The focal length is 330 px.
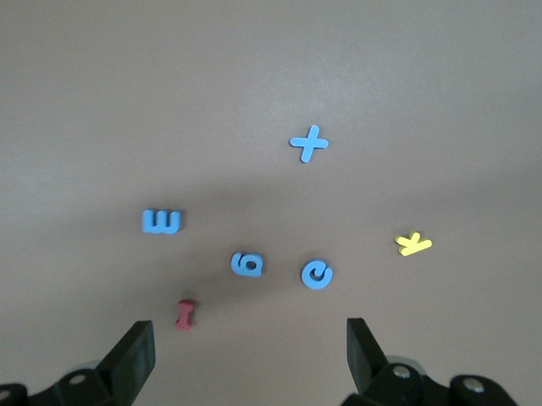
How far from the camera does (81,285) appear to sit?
0.352 m

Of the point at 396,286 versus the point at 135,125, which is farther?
the point at 396,286

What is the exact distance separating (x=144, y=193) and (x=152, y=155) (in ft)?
0.132

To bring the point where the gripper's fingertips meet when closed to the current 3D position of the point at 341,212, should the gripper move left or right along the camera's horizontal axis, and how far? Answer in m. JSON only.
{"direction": "right", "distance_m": 0.083}

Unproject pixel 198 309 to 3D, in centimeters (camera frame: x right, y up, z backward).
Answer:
(-8.2, -11.5, -36.0)

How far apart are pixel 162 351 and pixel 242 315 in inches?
3.98

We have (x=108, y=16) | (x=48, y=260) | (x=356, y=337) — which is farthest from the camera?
(x=48, y=260)

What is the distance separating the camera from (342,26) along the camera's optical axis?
31.3cm

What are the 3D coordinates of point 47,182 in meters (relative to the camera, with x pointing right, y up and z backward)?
(-0.230, 0.023, -0.331)

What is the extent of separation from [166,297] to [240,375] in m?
0.125

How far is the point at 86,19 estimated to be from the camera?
0.306 meters

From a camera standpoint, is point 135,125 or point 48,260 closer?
point 135,125

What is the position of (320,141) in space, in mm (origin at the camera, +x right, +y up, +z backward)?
(47, 62, -326)

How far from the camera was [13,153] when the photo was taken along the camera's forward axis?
0.325 meters

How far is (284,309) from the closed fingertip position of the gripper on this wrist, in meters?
0.208

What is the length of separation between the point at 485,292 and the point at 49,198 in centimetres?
48.1

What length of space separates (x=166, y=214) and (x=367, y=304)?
239 millimetres

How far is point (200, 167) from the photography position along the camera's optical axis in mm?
333

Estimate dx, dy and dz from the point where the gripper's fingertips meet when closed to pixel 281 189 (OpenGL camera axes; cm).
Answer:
(2.0, 7.5, -17.5)

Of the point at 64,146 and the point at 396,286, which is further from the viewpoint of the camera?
the point at 396,286

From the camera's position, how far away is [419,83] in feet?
1.061

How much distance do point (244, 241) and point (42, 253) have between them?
8.44 inches

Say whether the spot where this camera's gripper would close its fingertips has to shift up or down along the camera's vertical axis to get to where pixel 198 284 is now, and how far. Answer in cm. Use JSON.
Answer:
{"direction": "down", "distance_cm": 2.7}

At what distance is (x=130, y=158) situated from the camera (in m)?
0.330

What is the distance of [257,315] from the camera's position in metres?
0.363

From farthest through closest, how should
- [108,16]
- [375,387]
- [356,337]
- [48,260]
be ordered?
1. [48,260]
2. [108,16]
3. [356,337]
4. [375,387]

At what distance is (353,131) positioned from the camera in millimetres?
330
